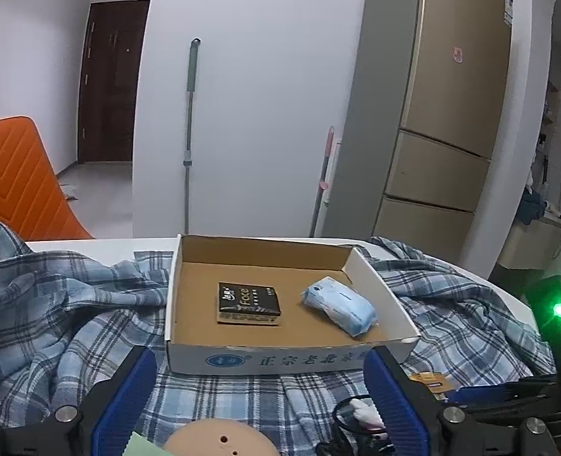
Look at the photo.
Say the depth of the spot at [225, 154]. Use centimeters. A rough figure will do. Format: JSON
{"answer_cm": 138}
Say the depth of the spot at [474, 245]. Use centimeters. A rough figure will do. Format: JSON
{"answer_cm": 144}
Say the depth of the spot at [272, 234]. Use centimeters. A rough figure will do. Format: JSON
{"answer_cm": 160}
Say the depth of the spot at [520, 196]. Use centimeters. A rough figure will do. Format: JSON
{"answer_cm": 138}
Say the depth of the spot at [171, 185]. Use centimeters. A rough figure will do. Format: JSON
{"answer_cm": 137}
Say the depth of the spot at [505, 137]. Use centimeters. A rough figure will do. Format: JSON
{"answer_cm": 126}
